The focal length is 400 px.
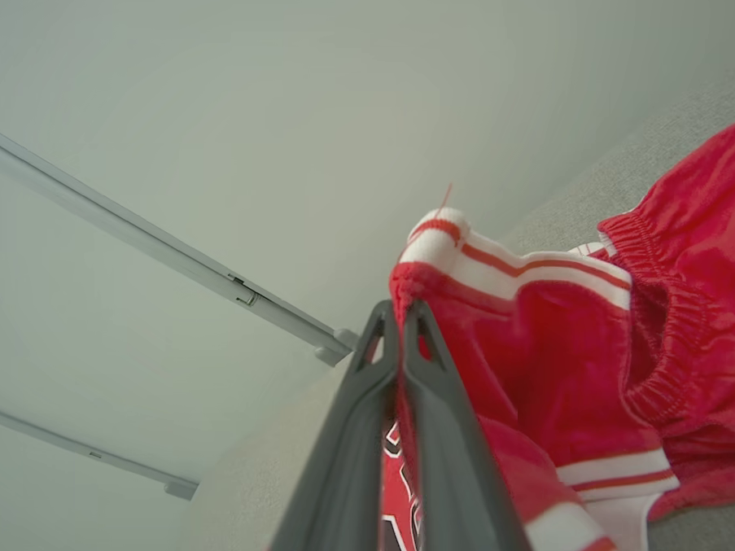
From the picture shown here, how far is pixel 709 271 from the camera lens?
0.165m

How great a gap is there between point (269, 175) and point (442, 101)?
280 mm

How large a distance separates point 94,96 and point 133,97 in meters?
0.051

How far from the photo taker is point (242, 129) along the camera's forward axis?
1.892 ft

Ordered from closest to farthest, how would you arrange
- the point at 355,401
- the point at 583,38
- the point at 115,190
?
the point at 355,401 → the point at 583,38 → the point at 115,190

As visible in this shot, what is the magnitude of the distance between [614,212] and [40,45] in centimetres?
66.4

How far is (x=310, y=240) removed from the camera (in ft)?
2.352

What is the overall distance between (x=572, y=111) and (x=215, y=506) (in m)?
0.699

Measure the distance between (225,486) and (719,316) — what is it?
551 millimetres

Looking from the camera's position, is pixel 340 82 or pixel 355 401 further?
pixel 340 82

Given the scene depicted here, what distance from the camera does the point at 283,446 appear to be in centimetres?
44.6

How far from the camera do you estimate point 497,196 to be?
63.0 cm

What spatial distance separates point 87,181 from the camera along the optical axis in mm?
631

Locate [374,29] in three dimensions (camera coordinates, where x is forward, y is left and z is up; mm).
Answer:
(485, -8, 298)

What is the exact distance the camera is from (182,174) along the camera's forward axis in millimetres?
622

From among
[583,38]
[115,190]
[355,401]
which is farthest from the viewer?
[115,190]

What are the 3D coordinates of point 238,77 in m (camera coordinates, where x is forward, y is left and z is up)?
(0.526, 0.167, 0.256)

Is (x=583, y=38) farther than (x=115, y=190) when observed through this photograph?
No

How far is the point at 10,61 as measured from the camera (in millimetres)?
509

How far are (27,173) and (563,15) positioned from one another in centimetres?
77.2

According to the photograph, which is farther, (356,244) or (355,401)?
(356,244)

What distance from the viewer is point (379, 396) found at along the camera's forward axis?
0.259 feet

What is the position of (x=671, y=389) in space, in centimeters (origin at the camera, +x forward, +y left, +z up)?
(14.9, -11.9, -4.5)
